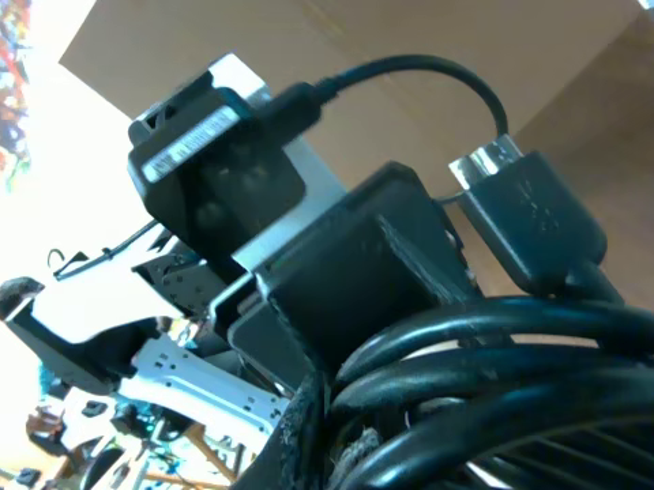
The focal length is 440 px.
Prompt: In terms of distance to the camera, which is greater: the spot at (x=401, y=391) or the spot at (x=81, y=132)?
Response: the spot at (x=81, y=132)

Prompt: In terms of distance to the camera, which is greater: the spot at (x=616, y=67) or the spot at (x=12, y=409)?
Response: the spot at (x=12, y=409)

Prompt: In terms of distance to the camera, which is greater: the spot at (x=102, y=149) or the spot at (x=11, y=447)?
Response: the spot at (x=11, y=447)

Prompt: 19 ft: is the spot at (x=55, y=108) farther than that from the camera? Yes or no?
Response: no

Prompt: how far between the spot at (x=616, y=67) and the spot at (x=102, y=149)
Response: 8.0 ft

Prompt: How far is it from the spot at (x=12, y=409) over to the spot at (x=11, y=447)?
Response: 1.2 ft

